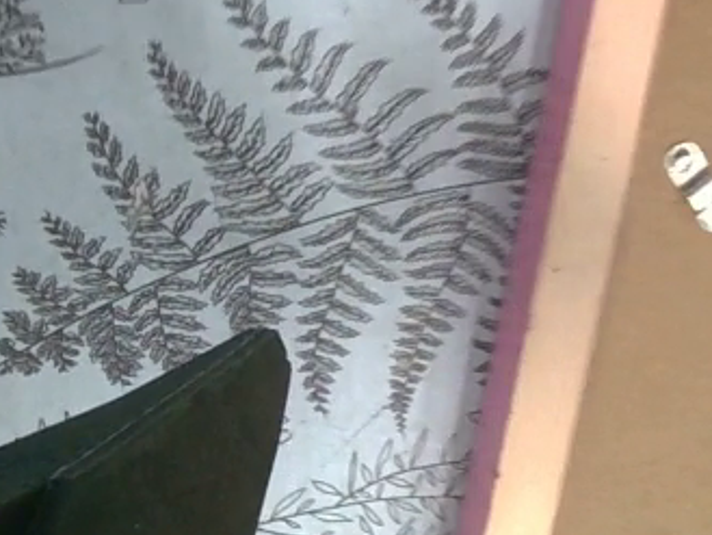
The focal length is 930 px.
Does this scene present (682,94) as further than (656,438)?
No

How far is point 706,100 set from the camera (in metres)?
0.19

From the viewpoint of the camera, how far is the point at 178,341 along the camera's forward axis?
20.2cm

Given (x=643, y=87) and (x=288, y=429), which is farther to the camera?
(x=288, y=429)

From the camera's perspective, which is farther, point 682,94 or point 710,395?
point 710,395

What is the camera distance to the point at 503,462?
19.9cm

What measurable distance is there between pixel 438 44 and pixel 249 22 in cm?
3.7

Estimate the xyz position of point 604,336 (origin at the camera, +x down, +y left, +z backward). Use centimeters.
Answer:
(1.6, -5.6, -20.5)

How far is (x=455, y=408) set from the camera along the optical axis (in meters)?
0.21

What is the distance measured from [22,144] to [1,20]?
0.074 ft

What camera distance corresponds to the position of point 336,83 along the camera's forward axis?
0.631ft

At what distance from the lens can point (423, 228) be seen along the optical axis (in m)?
0.20

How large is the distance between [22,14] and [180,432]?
103 mm

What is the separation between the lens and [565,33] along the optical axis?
0.623 ft

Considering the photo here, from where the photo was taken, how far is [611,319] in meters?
0.20

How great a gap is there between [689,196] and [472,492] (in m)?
0.08

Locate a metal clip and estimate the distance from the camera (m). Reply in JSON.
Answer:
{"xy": [702, 187], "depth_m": 0.198}

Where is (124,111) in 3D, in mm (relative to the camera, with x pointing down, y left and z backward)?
(-30, 43, -189)
